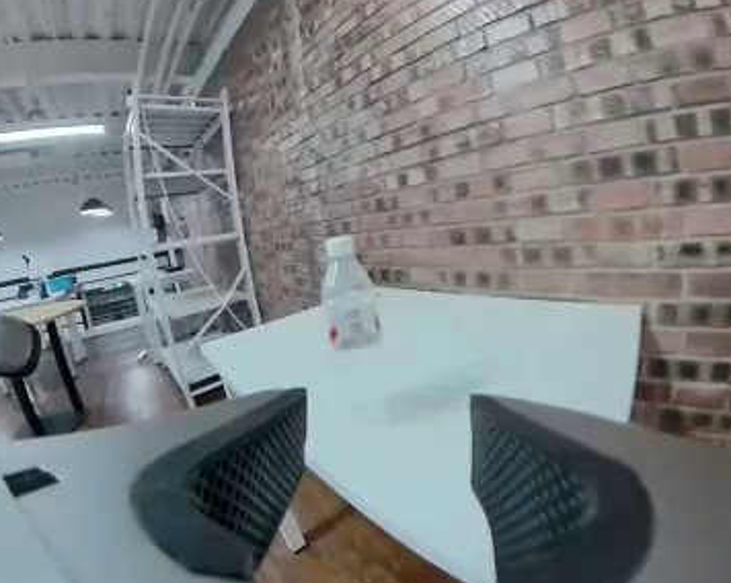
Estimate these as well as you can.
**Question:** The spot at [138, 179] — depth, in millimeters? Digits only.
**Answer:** 1488

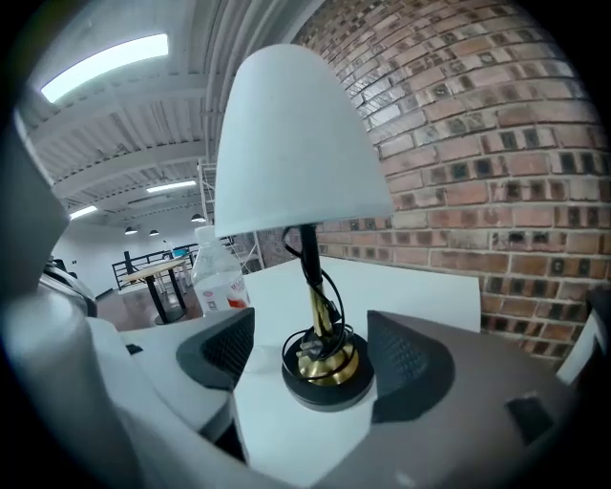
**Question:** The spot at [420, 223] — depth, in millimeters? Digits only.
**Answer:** 373

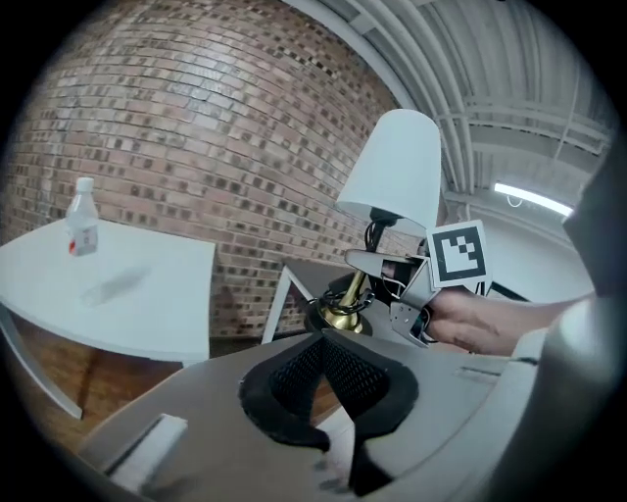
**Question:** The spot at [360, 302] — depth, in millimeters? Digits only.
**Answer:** 233

